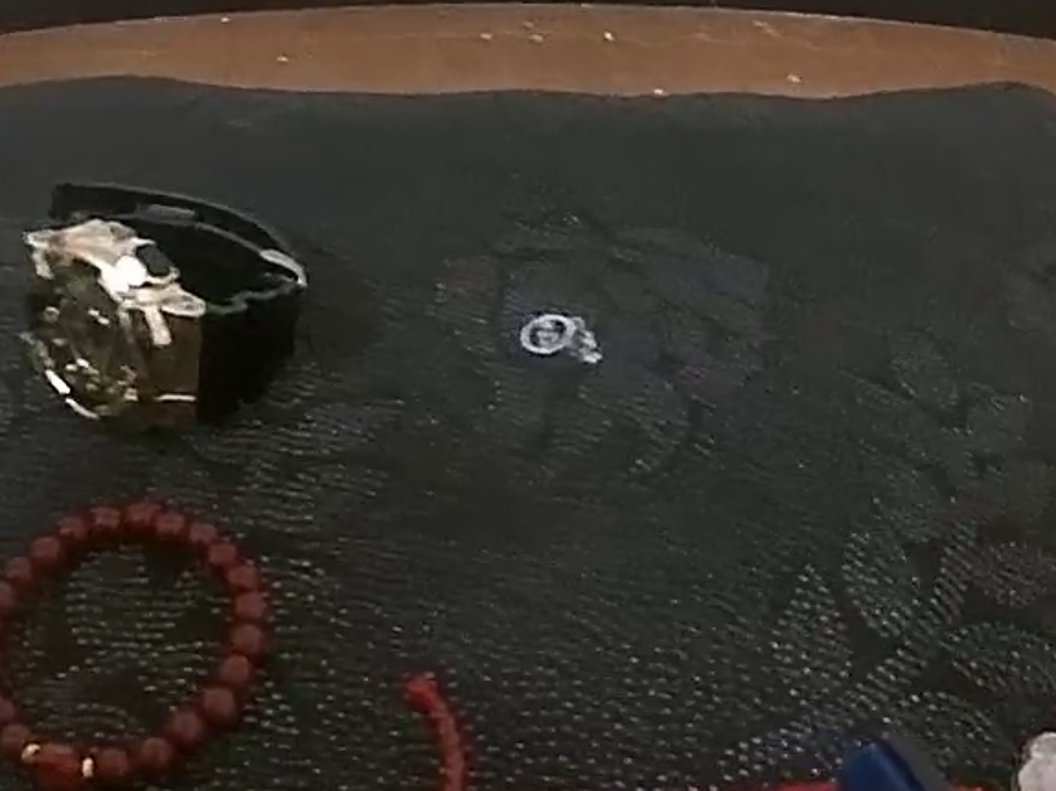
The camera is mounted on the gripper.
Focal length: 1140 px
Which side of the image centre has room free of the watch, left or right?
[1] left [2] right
2

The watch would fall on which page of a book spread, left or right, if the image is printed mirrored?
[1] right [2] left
1

